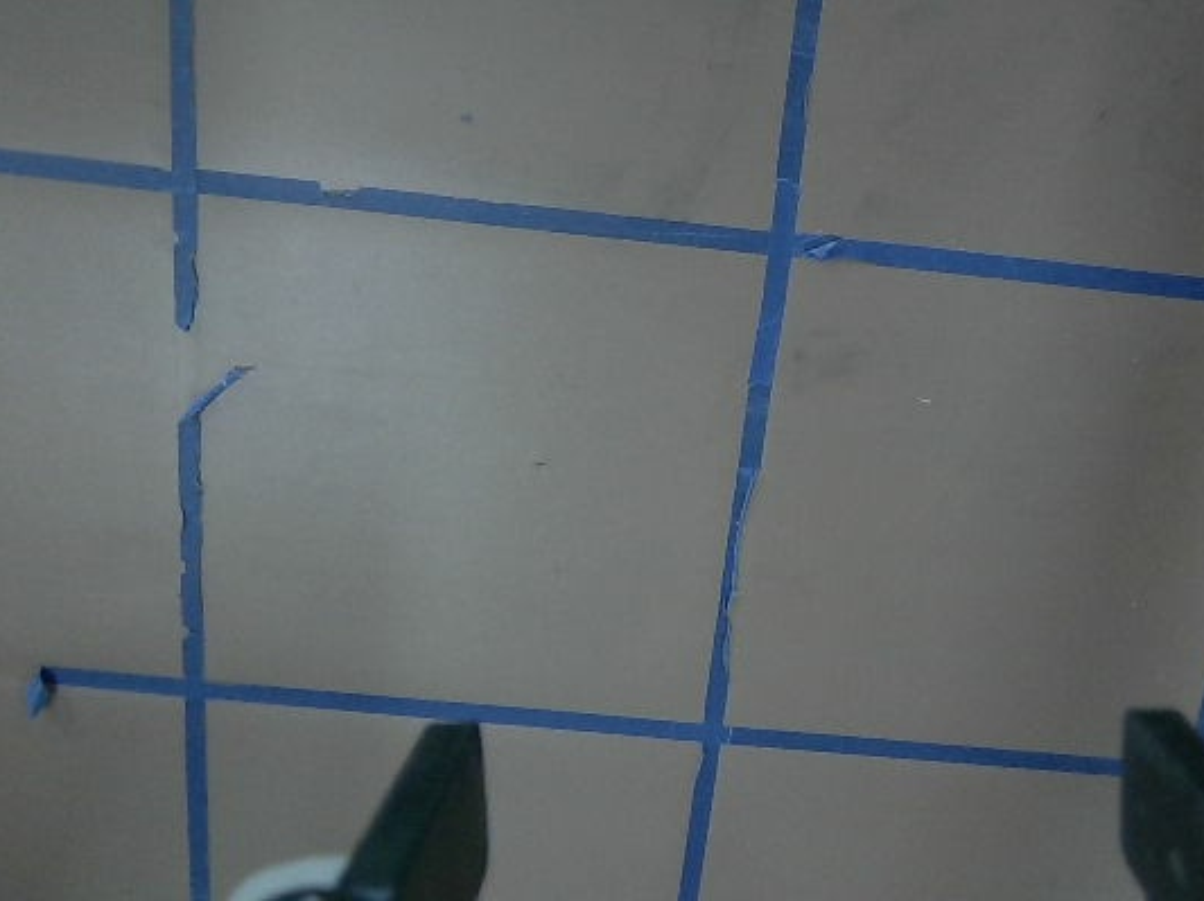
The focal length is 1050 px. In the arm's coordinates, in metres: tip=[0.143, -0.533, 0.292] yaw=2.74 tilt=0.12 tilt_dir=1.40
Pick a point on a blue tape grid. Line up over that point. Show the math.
Blue tape grid: pixel (184, 179)
Where the gripper would land: (733, 348)
Error right in the picture ≈ -0.219 m
Error up in the picture ≈ 0.076 m
Picture right, in the arm's axes = (cos(yaw), sin(yaw)) = (cos(2.74), sin(2.74)) = (-0.920, 0.391)
Picture up, in the arm's axes = (-sin(yaw), cos(yaw)) = (-0.391, -0.920)
Move = error right * picture right + error up * picture up = -0.219 * (-0.920, 0.391) + 0.076 * (-0.391, -0.920) = (0.172, -0.156) m
Target = tip + move = (0.143, -0.533) + (0.172, -0.156) = (0.315, -0.689) m
Distance to move = sqrt(0.172^2 + (-0.156)^2) = 0.232 m
Lined up already (within 0.02 m)? 0.232 >= 0.02, so no
